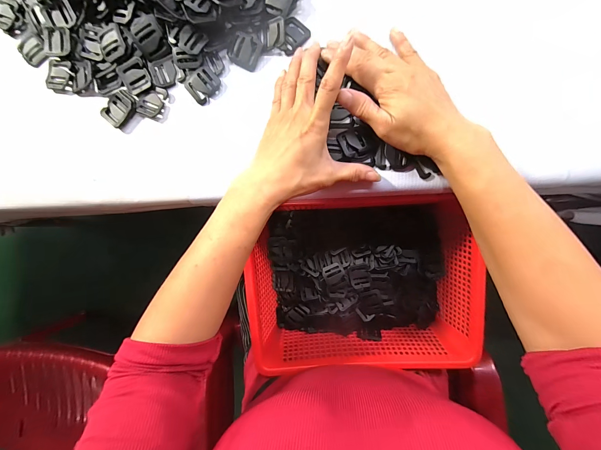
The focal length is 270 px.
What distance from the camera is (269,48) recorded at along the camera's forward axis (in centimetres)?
29.4

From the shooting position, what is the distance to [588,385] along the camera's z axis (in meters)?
0.192

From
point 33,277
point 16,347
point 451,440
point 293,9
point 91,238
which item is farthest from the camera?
point 91,238

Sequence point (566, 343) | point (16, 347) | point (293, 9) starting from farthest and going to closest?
point (16, 347) → point (293, 9) → point (566, 343)

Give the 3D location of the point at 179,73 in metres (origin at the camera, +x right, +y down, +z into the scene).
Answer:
(-0.135, -0.169, 0.304)

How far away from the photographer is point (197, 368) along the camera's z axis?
264mm

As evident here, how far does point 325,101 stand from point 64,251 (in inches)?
51.67

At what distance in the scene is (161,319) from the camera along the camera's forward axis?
241 mm

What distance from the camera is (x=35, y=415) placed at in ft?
2.518

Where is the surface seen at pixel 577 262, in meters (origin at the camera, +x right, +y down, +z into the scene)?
(0.217, 0.030, 0.213)

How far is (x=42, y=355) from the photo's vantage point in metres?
0.716

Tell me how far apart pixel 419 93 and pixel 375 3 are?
33.2cm

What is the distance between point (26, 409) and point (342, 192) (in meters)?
1.089

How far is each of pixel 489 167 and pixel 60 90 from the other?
45.6 cm

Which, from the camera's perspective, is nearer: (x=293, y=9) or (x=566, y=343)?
(x=566, y=343)

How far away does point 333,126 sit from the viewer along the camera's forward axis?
0.293 m

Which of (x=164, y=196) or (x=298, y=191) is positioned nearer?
(x=298, y=191)

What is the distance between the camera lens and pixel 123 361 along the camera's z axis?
236 millimetres

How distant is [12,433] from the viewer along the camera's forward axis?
2.458 feet

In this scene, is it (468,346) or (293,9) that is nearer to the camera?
(293,9)

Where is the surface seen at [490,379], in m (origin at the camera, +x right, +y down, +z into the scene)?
(0.282, 0.230, 0.404)

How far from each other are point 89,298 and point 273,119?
1.355m

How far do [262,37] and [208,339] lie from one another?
0.326 metres
